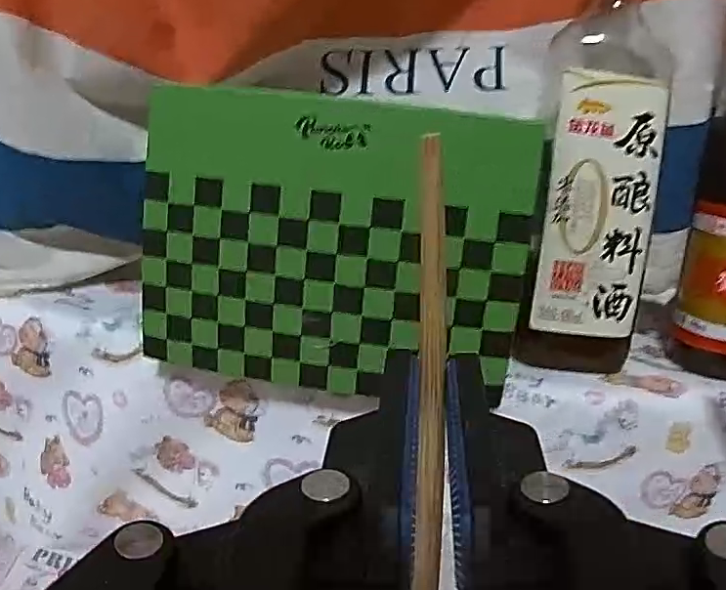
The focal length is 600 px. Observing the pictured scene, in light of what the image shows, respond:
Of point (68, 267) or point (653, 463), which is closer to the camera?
point (653, 463)

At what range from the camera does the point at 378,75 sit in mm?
375

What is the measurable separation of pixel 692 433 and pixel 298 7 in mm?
324

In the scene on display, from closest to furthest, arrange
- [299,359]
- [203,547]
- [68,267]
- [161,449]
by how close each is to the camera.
[203,547] < [299,359] < [161,449] < [68,267]

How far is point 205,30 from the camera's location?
31.2 centimetres

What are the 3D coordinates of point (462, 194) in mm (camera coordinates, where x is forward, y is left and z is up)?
(244, -41, 41)

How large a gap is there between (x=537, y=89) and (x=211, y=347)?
25.3 cm

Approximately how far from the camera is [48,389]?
326mm

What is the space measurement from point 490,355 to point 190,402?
0.523ft

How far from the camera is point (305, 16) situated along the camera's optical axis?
1.043ft

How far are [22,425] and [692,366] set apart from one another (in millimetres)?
416

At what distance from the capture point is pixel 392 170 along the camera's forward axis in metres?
0.244

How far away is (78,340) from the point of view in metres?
0.313

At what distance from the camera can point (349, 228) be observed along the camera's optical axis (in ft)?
0.832

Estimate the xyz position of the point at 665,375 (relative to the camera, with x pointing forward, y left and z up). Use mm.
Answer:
(312, -172, -51)

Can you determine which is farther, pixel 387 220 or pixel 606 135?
pixel 606 135

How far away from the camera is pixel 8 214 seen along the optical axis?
32.8 centimetres
